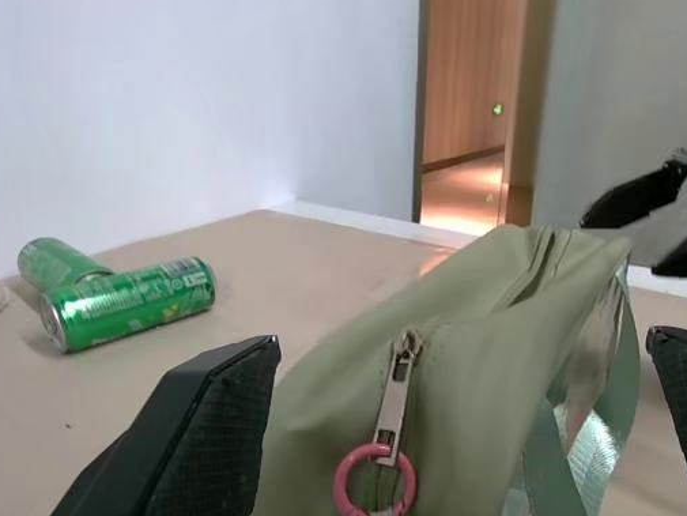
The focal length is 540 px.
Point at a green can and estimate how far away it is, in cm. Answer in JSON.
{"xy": [98, 311], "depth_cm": 44.1}
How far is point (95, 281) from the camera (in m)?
0.456
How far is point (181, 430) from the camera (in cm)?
6.6
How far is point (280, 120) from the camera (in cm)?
90.5
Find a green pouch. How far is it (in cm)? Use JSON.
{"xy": [524, 385], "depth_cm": 14.7}
